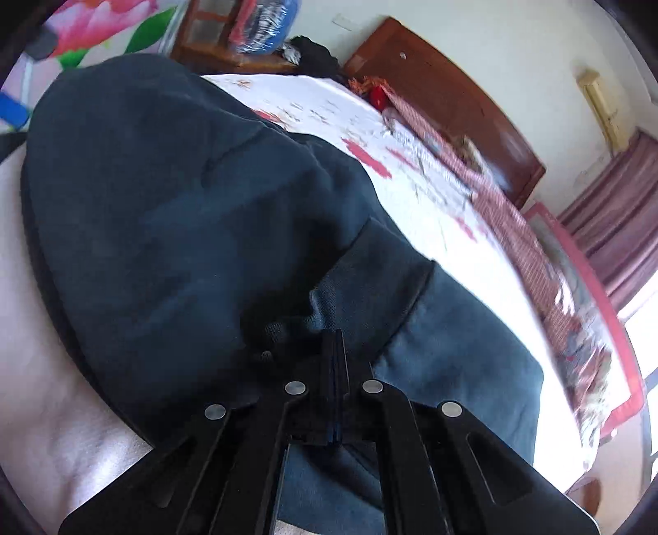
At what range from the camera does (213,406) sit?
6.4cm

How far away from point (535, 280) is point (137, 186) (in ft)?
3.19

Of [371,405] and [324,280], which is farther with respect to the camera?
[324,280]

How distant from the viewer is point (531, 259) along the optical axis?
0.72 metres

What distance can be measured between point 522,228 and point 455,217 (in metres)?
0.62

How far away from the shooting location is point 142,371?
7.3 centimetres

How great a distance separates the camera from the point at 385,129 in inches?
31.86

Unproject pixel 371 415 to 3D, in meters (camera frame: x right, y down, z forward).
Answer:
(0.013, 0.043, 0.069)

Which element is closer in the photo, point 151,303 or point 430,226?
point 151,303

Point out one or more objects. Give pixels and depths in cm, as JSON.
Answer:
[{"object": "wooden headboard", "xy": [452, 94], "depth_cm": 133.5}, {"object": "pants", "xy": [172, 214], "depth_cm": 10.7}]

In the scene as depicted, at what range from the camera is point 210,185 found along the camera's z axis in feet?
0.42

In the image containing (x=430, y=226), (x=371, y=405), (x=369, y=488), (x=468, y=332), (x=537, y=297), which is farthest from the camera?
(x=537, y=297)

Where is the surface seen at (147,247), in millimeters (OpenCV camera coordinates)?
(-82, -13, 93)

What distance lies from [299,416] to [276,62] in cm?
136.0

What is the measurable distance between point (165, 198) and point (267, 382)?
0.10 metres

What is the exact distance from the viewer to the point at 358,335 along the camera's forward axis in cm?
13.3

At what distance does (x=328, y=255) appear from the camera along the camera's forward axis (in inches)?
5.99

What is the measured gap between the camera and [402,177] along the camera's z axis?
1.513 ft
